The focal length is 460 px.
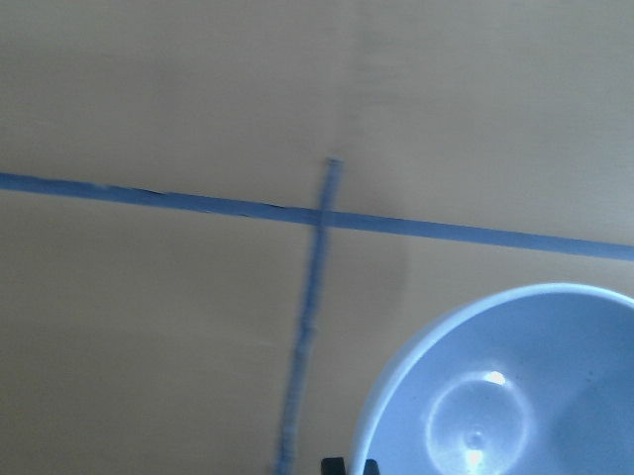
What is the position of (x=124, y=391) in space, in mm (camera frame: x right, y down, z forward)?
(-113, 88, 269)

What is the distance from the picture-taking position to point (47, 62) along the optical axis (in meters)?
0.265

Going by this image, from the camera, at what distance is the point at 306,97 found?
279mm

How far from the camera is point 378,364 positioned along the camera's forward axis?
0.284 m

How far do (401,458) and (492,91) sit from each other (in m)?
0.222

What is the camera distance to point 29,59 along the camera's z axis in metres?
0.264

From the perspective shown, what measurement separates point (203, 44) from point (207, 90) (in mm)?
28

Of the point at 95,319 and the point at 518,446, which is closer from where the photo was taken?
the point at 518,446

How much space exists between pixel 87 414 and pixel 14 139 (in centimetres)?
16.5

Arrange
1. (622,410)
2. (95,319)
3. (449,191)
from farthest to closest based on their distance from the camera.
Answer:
1. (449,191)
2. (95,319)
3. (622,410)

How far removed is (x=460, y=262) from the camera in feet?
0.946

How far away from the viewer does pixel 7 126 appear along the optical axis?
0.263 m

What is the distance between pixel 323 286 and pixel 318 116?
0.340ft

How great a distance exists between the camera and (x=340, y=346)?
28.1cm

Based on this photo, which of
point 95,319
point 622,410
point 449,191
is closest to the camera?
point 622,410

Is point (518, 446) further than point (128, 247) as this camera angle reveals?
No

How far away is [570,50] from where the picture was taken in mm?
295

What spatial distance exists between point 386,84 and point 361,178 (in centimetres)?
6.0

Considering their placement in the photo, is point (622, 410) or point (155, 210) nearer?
point (622, 410)

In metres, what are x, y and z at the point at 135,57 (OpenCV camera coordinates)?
(-0.107, -0.107, 0.270)

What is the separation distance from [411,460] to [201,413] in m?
0.130

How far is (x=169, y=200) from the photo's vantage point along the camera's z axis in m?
0.271

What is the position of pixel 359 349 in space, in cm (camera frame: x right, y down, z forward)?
(2.5, 6.7, 28.2)
